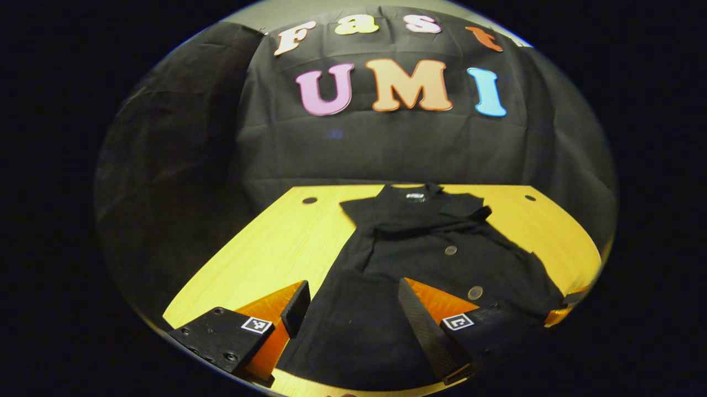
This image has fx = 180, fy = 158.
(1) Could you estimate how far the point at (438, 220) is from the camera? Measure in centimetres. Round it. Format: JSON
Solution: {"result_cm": 31}
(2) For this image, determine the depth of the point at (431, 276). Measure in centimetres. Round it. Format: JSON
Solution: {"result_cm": 21}
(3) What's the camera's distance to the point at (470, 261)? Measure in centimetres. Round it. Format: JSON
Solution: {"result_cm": 22}
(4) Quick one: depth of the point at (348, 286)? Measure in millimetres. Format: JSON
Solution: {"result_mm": 213}
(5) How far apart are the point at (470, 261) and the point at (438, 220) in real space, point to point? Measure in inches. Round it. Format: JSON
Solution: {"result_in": 5}
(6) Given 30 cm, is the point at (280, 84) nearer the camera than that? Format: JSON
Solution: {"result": false}
